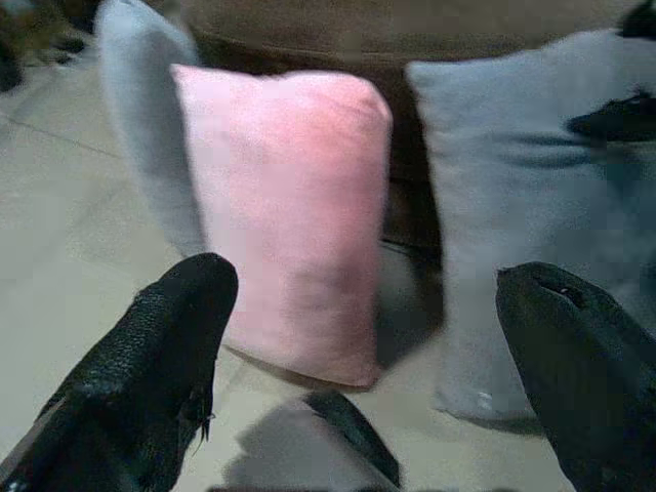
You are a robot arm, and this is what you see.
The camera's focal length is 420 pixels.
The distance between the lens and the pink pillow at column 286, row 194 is 40.0cm.
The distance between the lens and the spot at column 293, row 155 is 38.4cm.
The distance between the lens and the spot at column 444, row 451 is 50.1cm.
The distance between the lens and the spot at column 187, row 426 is 7.4cm.
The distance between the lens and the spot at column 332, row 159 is 37.5cm.
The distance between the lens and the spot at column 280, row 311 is 47.3cm.
